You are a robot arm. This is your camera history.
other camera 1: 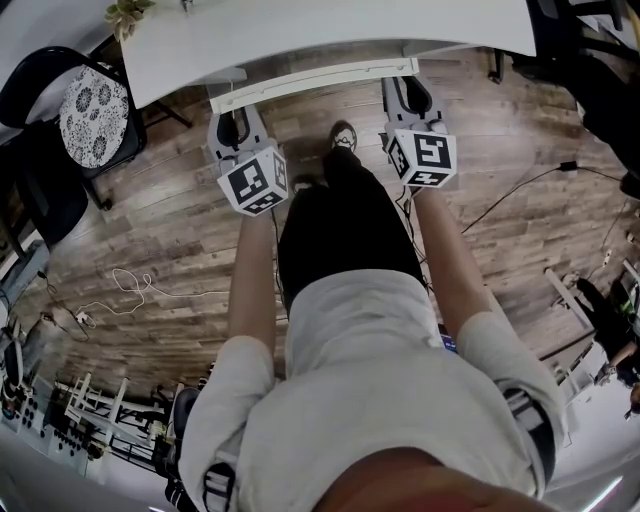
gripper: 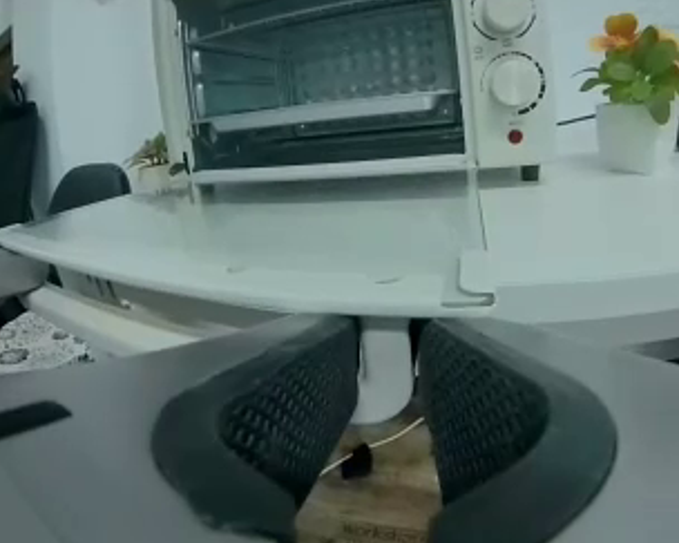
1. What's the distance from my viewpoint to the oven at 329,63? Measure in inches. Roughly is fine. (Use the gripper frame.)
19 inches.
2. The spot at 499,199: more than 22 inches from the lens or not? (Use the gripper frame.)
No.
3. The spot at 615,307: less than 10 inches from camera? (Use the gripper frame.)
Yes.
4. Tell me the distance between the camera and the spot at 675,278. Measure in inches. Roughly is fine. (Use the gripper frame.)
5 inches.
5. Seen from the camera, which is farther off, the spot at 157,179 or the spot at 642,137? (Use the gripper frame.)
The spot at 157,179.
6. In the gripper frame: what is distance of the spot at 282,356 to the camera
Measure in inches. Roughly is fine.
4 inches.
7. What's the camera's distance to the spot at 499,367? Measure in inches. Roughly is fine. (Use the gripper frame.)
3 inches.
